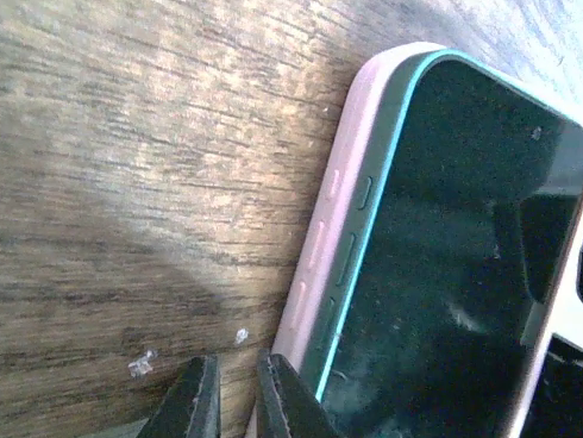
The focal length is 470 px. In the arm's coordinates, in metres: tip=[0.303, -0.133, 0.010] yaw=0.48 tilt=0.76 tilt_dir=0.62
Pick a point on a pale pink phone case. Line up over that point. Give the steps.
Pale pink phone case: at (363, 101)
Going straight down, the gripper lands at: (216, 369)
Error right in the image ≈ 0.038 m
Error up in the image ≈ 0.053 m
Image right, in the arm's axes = (cos(yaw), sin(yaw)) = (cos(0.48), sin(0.48)) = (0.887, 0.462)
Image up, in the arm's axes = (-sin(yaw), cos(yaw)) = (-0.462, 0.887)
Move = error right * image right + error up * image up = 0.038 * (0.887, 0.462) + 0.053 * (-0.462, 0.887) = (0.009, 0.065) m
Target = tip + move = (0.303, -0.133) + (0.009, 0.065) = (0.312, -0.068) m
Length of the move = sqrt(0.009^2 + 0.065^2) = 0.066 m
Lined up to begin with (within 0.02 m)? 0.066 >= 0.02, so no
